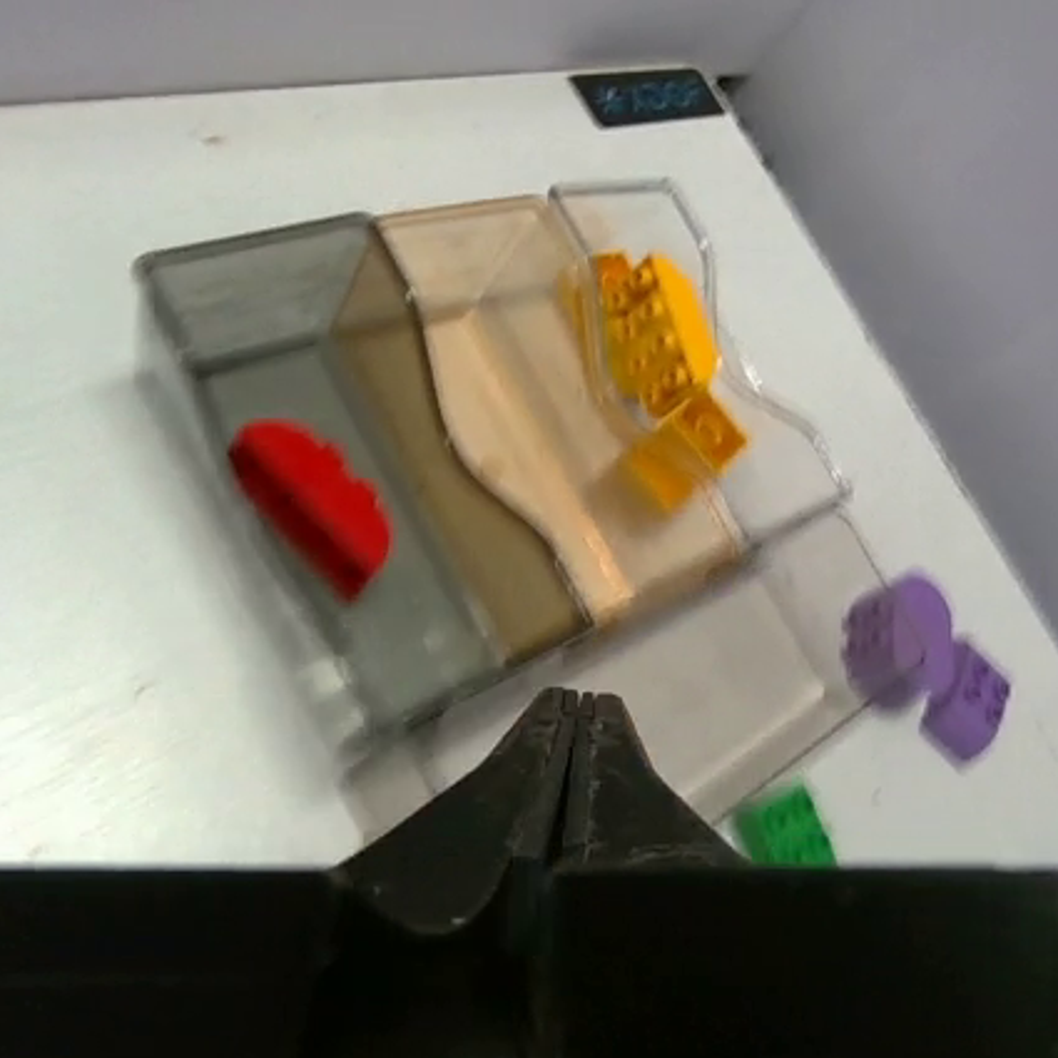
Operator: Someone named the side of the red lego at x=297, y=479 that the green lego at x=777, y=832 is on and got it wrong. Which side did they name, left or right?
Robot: Left
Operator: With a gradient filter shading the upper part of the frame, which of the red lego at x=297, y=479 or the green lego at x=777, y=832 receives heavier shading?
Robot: The red lego
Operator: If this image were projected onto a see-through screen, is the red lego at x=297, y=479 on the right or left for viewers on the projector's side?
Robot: Left
